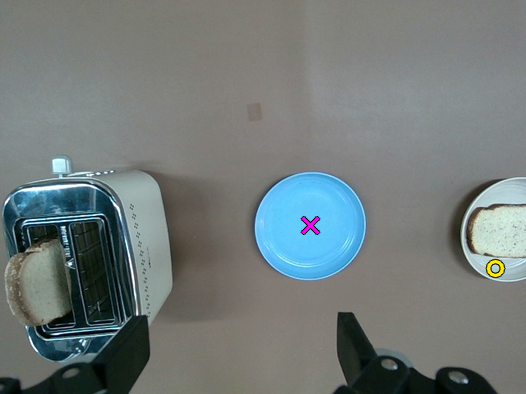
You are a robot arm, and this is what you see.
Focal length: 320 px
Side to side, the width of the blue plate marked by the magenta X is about 20.1 centimetres.
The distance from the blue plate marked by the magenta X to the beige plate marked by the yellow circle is 36.7 centimetres.
